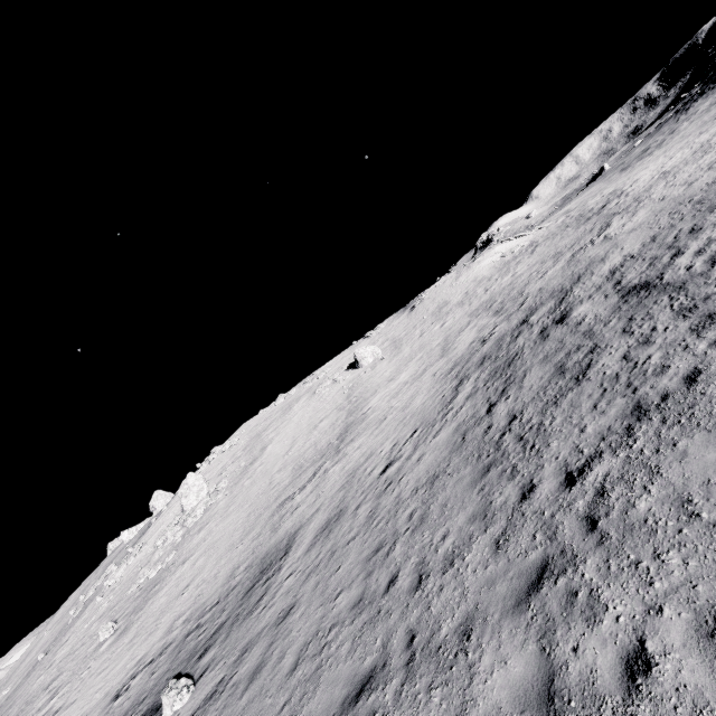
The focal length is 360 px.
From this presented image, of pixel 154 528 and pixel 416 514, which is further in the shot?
pixel 154 528

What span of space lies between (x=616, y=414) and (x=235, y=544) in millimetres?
23391

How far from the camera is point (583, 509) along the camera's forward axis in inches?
260

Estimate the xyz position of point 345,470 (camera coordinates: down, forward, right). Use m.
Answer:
(6.54, 20.81, -0.75)

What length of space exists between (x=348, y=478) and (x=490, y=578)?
42.5 ft

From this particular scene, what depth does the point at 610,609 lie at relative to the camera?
4.91 metres

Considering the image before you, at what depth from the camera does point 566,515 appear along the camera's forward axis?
6789mm

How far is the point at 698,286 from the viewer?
394 inches

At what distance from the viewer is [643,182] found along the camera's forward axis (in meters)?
29.3

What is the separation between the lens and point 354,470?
64.5 feet

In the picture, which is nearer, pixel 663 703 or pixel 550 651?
pixel 663 703

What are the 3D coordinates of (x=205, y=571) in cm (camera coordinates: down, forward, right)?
(1373, 2306, -984)

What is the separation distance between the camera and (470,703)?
524 centimetres

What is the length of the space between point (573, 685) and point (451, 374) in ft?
57.4

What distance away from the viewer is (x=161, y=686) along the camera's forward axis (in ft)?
47.3

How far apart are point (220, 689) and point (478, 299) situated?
33.0 meters

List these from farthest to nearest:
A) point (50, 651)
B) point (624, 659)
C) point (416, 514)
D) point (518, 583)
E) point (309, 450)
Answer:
1. point (50, 651)
2. point (309, 450)
3. point (416, 514)
4. point (518, 583)
5. point (624, 659)

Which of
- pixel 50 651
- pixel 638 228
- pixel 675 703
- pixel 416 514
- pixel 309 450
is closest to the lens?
pixel 675 703

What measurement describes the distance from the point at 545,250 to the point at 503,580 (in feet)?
110

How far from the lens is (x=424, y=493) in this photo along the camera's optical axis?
1175 cm

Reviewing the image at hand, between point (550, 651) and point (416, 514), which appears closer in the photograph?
point (550, 651)

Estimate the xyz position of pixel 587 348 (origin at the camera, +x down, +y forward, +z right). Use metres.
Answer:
(-0.31, 11.78, 7.57)

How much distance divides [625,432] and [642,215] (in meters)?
19.8
